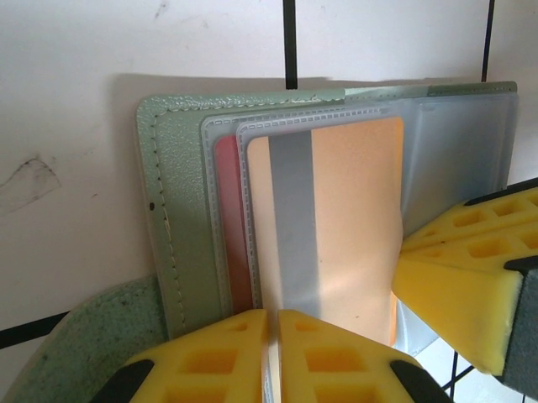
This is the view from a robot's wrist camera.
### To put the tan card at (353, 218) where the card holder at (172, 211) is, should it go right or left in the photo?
left

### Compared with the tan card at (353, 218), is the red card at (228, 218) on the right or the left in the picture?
left

